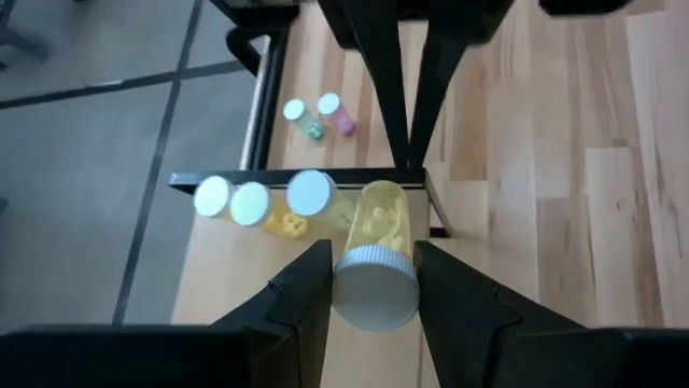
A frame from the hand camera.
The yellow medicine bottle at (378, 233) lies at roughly 114 millimeters from the camera.
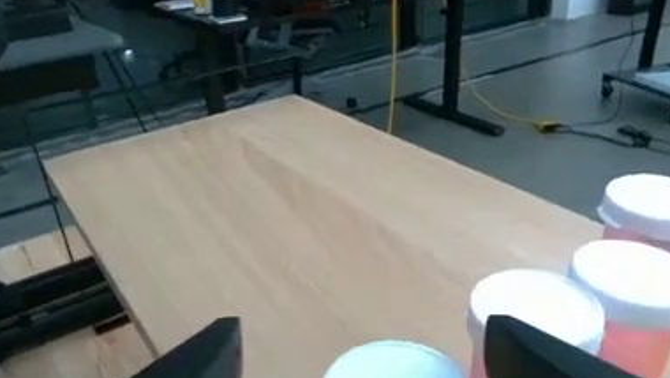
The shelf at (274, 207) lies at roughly 291 millimeters from the camera.
